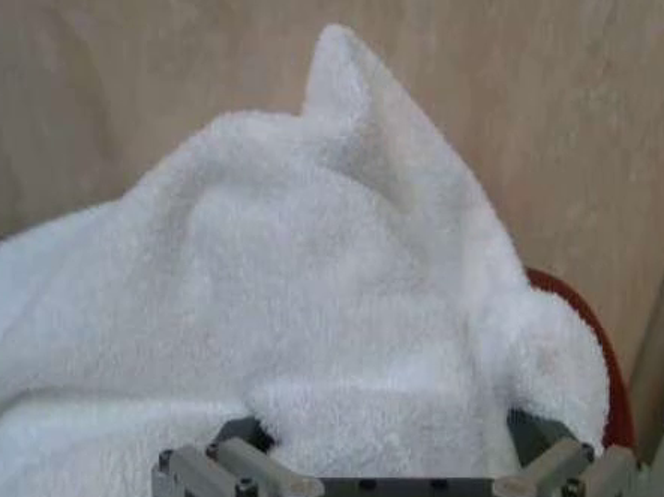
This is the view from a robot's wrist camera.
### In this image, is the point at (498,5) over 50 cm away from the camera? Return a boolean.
False

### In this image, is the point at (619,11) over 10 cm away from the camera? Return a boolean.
True

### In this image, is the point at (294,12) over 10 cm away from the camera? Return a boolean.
True

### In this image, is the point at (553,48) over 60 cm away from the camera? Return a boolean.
False

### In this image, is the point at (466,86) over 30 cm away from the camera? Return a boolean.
False

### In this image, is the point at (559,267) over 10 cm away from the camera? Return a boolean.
True

